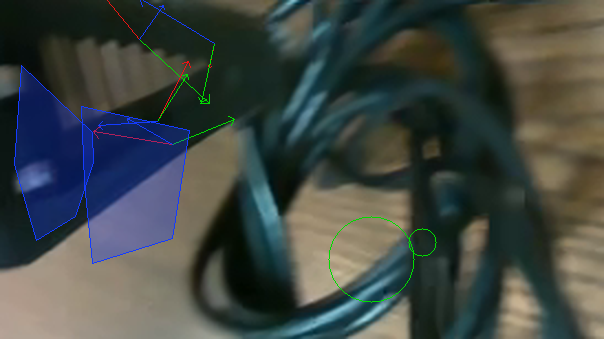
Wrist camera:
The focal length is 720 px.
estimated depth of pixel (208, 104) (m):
0.18
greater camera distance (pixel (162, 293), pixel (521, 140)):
pixel (162, 293)
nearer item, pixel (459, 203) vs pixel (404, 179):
pixel (459, 203)
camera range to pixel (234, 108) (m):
0.19
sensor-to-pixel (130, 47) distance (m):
0.17
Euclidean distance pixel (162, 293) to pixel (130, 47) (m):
0.19
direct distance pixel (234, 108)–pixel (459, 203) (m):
0.06
